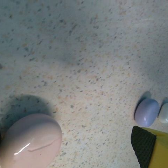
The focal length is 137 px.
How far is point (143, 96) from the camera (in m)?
0.226
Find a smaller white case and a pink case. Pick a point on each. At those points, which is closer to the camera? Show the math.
Smaller white case: pixel (167, 113), depth ≈ 27.7 cm
Pink case: pixel (31, 141), depth ≈ 8.9 cm
Depths: 8.9 < 27.7
Closer: pink case
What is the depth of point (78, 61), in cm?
12.6
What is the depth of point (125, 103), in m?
0.195
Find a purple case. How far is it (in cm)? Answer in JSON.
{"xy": [146, 112], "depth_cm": 20.6}
